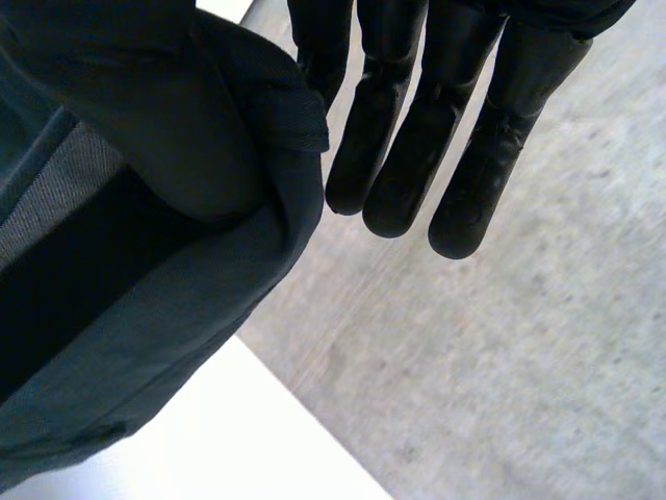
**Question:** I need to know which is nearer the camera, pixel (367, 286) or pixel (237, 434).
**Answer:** Pixel (237, 434)

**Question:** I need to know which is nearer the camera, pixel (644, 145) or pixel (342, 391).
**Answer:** Pixel (644, 145)

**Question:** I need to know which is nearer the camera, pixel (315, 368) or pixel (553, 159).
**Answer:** Pixel (553, 159)

